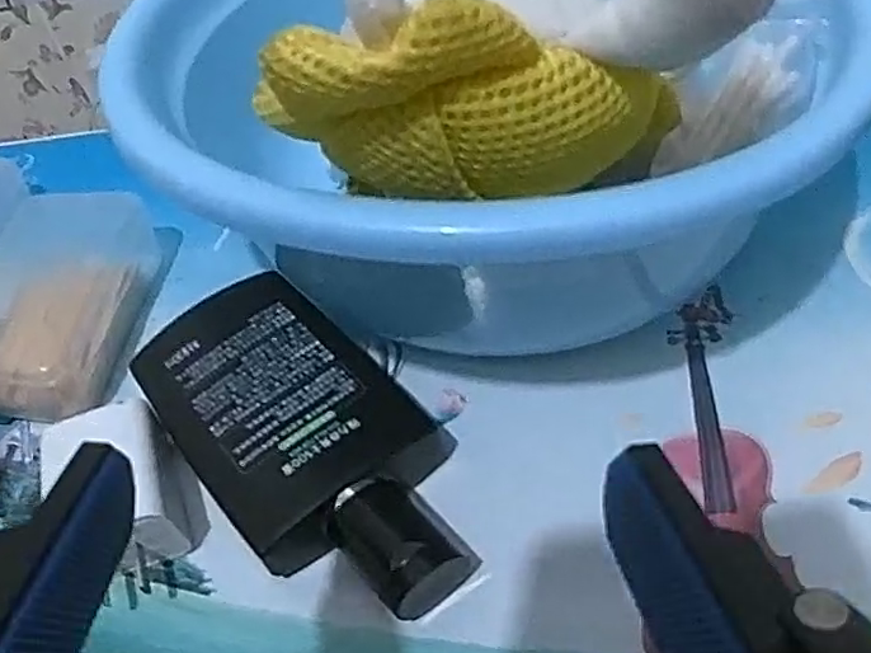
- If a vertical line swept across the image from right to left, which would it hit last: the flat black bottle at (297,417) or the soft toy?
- the flat black bottle
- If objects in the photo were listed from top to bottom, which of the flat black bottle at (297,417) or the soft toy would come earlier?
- the soft toy
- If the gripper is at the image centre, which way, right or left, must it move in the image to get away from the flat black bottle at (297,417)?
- right
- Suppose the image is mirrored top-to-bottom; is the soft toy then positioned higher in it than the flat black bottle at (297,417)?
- no
